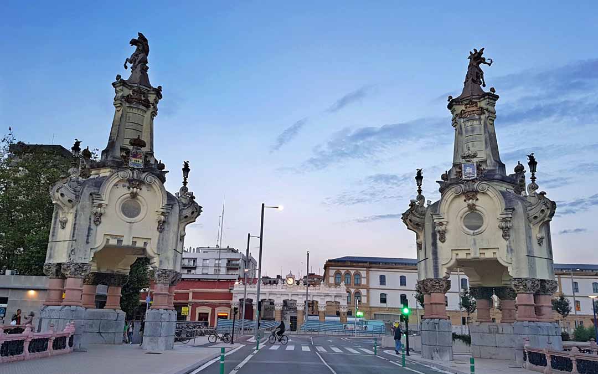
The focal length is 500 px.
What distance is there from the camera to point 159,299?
2669cm

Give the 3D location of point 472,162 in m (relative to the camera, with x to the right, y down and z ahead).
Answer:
(9.52, -1.34, 27.17)

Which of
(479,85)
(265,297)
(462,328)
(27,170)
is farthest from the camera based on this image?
(265,297)

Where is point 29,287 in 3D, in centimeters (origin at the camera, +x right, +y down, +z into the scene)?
(-2047, 760, 3756)

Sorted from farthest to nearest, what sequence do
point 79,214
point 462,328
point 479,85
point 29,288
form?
point 462,328, point 29,288, point 479,85, point 79,214

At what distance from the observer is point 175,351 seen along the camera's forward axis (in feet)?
86.5

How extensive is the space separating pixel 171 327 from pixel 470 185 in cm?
1791

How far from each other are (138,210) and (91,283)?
253 inches

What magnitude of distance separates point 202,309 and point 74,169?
5086cm

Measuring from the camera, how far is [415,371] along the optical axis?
21078 mm

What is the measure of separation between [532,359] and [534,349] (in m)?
0.54

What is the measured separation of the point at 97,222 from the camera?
2569 centimetres

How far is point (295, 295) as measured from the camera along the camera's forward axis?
7562cm

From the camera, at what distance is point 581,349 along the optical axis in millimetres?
22438

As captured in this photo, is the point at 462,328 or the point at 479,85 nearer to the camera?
the point at 479,85

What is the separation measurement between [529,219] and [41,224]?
37.7m

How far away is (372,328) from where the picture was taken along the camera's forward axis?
7256 cm

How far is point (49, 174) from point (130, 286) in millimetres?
12133

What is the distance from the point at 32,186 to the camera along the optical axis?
42.2 meters

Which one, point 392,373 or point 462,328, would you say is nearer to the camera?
point 392,373

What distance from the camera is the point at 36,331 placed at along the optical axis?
81.6ft

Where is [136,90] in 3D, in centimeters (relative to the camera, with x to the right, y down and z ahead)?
(-979, -584, 2984)

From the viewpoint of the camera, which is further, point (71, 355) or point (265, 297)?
point (265, 297)
